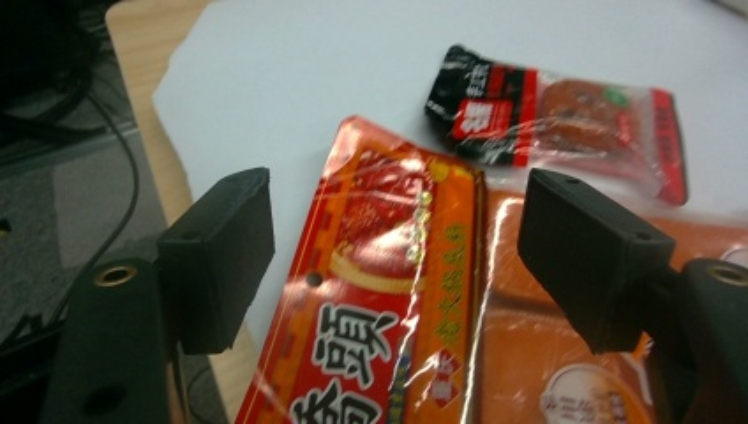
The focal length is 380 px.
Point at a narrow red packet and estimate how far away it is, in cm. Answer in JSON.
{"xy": [364, 357], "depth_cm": 15.5}
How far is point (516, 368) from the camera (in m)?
0.15
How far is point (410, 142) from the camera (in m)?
0.21
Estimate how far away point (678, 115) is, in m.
0.26
